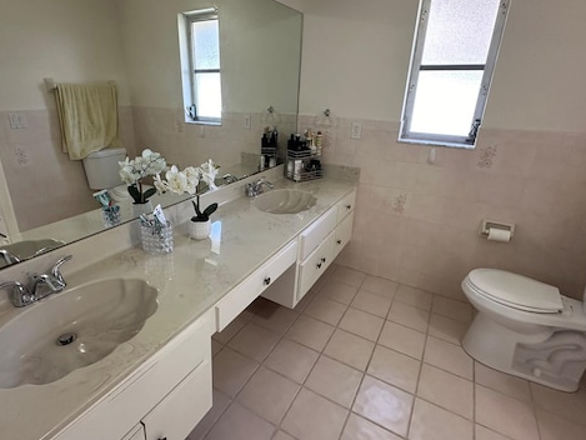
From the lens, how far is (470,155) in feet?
6.59

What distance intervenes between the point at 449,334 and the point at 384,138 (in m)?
1.29

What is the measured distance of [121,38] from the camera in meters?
1.08

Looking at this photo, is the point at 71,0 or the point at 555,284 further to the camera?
the point at 555,284

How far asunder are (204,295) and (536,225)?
1980mm

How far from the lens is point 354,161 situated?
2.32m

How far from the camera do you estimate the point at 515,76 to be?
5.86ft

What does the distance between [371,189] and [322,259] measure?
0.69 m

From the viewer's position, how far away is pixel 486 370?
6.10ft

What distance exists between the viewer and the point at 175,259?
4.04 ft

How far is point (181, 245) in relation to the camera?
1337 mm

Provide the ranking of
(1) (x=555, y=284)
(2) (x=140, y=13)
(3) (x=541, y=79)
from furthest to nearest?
(1) (x=555, y=284) > (3) (x=541, y=79) > (2) (x=140, y=13)

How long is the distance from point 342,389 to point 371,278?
1059 millimetres

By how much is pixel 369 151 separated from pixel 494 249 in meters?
1.00

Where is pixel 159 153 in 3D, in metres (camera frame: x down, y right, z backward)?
(-0.29, -0.58, -1.32)

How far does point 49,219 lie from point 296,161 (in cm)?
156

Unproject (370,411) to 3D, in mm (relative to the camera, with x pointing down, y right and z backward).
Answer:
(873, 344, -1559)

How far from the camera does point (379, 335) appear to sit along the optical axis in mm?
2023

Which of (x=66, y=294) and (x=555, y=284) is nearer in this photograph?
(x=66, y=294)

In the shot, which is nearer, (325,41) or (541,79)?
(541,79)

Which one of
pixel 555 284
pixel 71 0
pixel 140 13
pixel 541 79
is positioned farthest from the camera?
pixel 555 284

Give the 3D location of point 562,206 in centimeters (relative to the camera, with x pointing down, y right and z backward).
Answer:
(-8, 149, -192)

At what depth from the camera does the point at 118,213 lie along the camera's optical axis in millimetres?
1235
